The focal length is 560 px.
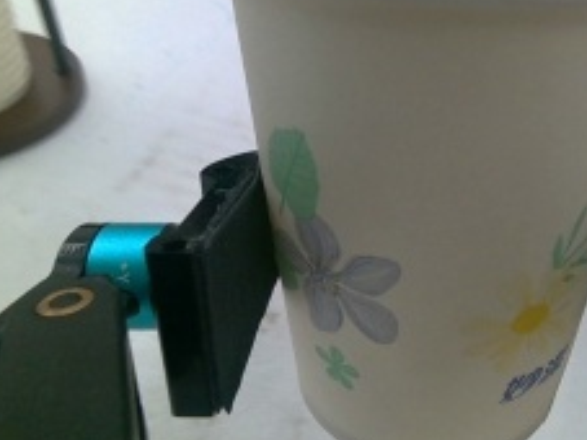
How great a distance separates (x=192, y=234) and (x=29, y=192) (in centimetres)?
21.1

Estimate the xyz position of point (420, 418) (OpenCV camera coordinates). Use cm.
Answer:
(1.9, 2.9, 8.4)

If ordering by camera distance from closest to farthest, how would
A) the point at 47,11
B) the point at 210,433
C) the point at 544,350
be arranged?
the point at 544,350 < the point at 210,433 < the point at 47,11

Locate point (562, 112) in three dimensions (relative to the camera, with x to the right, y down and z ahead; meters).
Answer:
(0.029, -0.011, 0.056)

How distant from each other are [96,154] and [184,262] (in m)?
0.226

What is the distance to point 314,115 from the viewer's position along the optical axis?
65mm

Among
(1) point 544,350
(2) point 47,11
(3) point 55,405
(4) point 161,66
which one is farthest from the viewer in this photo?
(4) point 161,66

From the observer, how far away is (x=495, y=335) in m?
0.074

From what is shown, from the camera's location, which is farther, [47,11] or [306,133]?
[47,11]

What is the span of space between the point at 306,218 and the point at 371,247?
1.0cm

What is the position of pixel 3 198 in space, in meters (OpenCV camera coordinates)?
(-0.120, -0.010, 0.259)

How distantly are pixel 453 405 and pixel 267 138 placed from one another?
47 millimetres

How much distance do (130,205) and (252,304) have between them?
0.181 m

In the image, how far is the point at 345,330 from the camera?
0.081 m

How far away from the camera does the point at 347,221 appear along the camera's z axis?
70 millimetres

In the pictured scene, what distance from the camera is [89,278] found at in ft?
0.253

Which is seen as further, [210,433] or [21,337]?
[210,433]

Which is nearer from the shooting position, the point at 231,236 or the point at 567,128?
the point at 567,128

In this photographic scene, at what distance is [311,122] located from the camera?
0.065m

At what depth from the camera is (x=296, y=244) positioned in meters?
0.081

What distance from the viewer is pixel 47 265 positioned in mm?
234

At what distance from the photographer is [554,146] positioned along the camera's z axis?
0.190 ft
